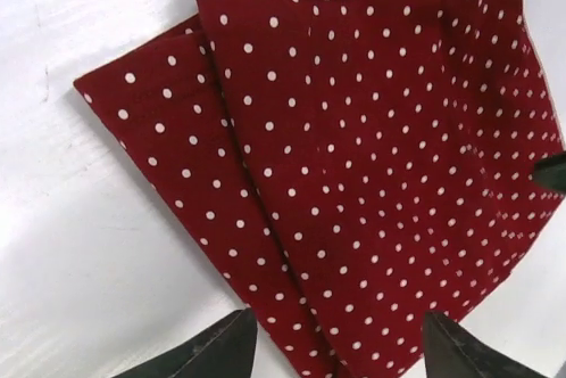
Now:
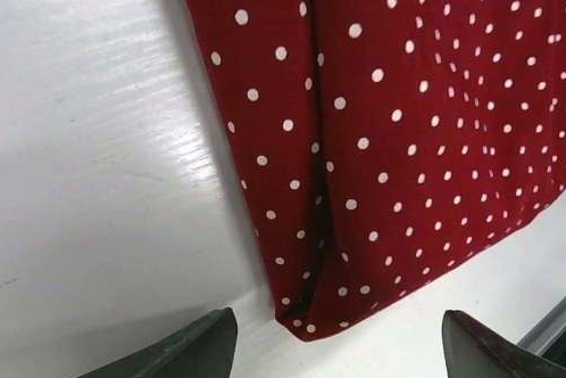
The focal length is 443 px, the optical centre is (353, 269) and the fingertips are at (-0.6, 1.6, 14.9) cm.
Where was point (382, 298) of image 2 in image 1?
out of view
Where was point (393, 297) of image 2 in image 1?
[394, 376]
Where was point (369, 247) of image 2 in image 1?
[356, 350]
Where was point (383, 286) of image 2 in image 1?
[382, 369]
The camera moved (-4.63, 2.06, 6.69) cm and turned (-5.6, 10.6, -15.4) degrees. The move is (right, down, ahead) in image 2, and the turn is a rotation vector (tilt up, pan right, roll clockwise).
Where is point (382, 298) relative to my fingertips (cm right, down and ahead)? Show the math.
Match in image 1: out of view, so can't triangulate
Estimated depth ≈ 16.3 cm
Right of the camera = (x − centre x) × depth / focal length = (382 − 353) × 16.3 / 443 = 1.1 cm
Down from the camera = (y − centre y) × depth / focal length = (298 − 269) × 16.3 / 443 = 1.1 cm
Offset = (right, down, depth) − fingertips = (1.1, 1.1, 16.3) − (-0.6, 1.6, 14.9) = (1.7, -0.5, 1.4) cm
Between the fingers? maybe
